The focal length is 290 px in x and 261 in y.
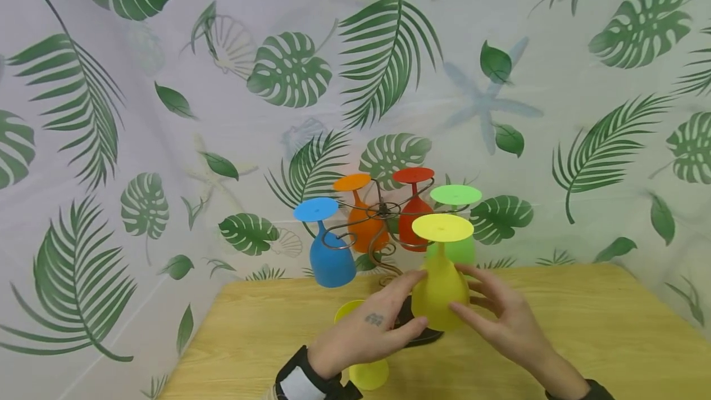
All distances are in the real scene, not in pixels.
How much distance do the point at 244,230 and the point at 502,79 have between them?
2.118 ft

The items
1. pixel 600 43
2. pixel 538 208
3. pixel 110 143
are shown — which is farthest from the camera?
pixel 538 208

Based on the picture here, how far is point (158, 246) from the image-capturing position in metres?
0.548

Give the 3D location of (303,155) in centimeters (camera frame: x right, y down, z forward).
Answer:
(-10.5, -9.9, 58.2)

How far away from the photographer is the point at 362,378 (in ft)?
1.736

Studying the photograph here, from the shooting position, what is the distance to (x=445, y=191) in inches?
18.04

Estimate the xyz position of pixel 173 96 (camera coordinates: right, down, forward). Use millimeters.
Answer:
(-341, -216, 534)

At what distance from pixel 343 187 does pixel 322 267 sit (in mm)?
171

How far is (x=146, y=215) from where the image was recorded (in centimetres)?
52.1

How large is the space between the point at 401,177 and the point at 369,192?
0.109 meters

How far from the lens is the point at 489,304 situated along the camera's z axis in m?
0.429

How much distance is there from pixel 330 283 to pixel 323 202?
0.179m

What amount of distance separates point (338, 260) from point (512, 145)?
0.420 meters

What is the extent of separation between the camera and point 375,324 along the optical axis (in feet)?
1.133

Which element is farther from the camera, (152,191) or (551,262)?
(551,262)

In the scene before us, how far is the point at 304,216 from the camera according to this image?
0.483 m

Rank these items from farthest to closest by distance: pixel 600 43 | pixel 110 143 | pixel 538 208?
pixel 538 208 → pixel 600 43 → pixel 110 143

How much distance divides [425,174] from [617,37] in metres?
0.395

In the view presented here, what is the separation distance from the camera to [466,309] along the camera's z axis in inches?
14.85

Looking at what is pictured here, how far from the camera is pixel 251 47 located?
0.479 metres

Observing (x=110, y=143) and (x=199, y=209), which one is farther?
(x=199, y=209)

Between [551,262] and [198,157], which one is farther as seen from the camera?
[551,262]

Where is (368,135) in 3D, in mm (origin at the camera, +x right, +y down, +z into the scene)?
(25, -137, 560)
